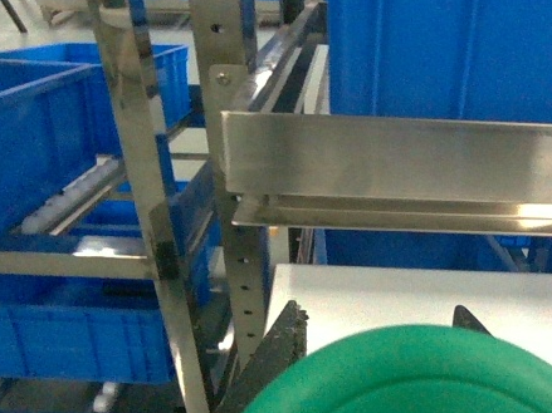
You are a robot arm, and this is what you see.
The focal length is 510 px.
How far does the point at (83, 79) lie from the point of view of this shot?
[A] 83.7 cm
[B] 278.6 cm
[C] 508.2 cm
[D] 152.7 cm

A

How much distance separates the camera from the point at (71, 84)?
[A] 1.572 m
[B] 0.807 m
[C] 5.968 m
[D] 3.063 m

B

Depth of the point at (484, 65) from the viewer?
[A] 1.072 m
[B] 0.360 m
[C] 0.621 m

B

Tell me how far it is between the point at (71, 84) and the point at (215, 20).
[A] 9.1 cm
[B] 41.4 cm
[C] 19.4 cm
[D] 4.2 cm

B

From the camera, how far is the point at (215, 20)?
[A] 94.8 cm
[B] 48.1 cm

B

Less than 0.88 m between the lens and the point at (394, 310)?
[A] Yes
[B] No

A

